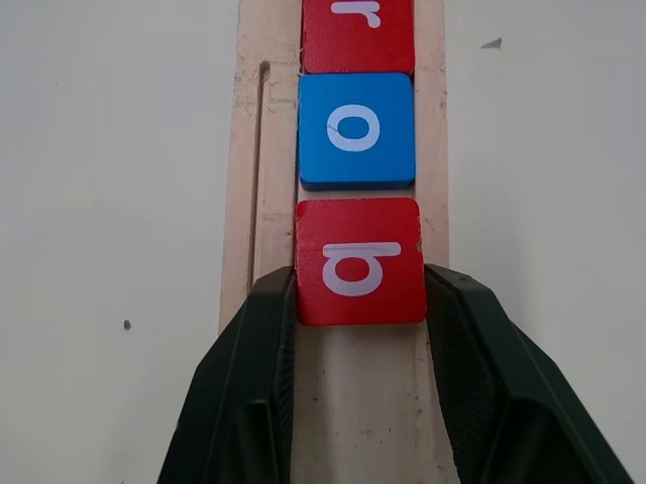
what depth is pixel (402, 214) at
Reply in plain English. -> From where the picture was taken, pixel (402, 214) is about 93 mm away.
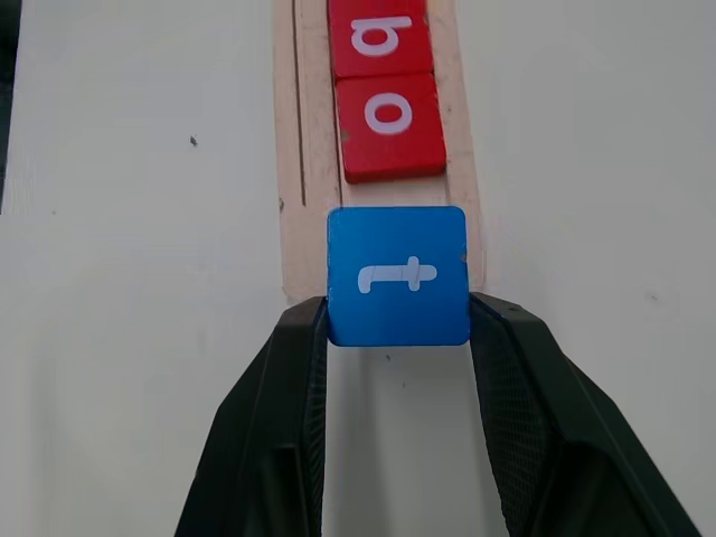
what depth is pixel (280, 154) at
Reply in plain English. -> From where the picture was taken, pixel (280, 154) is about 137 mm away.
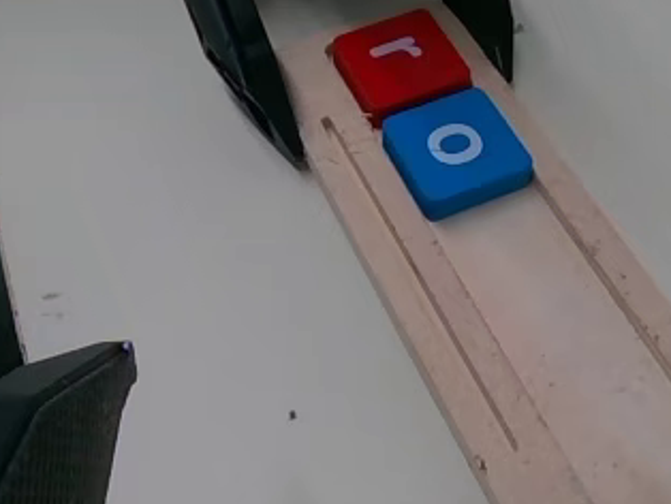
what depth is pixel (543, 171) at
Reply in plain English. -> From where the picture was taken, pixel (543, 171) is about 228 mm away.
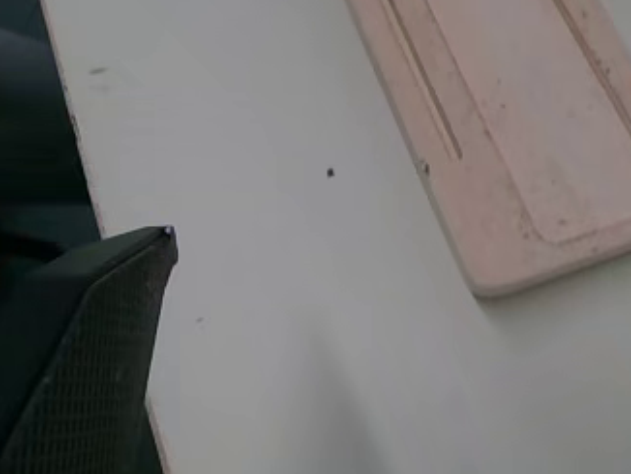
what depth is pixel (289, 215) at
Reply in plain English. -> From where the picture was taken, pixel (289, 215) is about 189 mm away.
